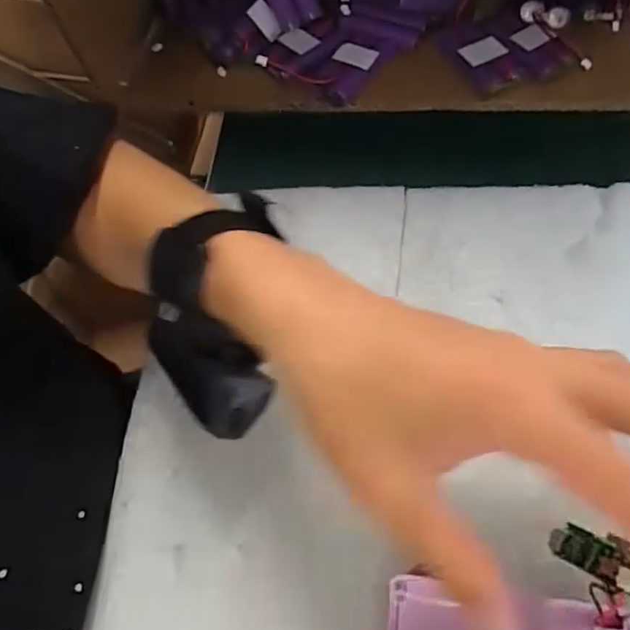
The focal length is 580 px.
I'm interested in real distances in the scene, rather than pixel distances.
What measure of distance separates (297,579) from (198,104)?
0.32 meters

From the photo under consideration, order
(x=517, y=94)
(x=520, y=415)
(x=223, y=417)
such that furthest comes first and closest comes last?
(x=517, y=94) → (x=223, y=417) → (x=520, y=415)

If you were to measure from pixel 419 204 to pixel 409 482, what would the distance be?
0.688 feet

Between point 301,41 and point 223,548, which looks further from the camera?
point 301,41

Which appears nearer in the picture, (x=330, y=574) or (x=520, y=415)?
(x=520, y=415)

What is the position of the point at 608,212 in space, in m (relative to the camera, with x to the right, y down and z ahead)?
(0.172, -0.062, 0.330)

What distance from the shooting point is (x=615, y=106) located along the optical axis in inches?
14.85

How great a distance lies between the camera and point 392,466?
0.19 metres

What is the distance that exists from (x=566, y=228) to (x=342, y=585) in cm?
21.7

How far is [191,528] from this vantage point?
293mm

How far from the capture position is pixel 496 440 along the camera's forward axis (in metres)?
0.18

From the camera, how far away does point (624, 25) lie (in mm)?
384

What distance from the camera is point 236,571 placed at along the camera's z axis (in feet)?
0.94

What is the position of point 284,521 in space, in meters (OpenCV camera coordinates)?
(-0.013, 0.087, 0.286)

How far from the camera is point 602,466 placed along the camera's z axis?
0.560 ft

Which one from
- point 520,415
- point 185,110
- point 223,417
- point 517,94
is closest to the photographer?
point 520,415

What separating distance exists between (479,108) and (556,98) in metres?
0.05

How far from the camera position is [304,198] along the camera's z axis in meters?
0.36

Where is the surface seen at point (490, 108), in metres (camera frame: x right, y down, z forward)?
(0.125, -0.149, 0.390)

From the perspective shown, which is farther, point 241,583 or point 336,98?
point 336,98

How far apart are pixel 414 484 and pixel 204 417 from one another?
11.0 cm

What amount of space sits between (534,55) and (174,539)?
369 millimetres

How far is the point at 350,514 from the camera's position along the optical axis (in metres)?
0.28
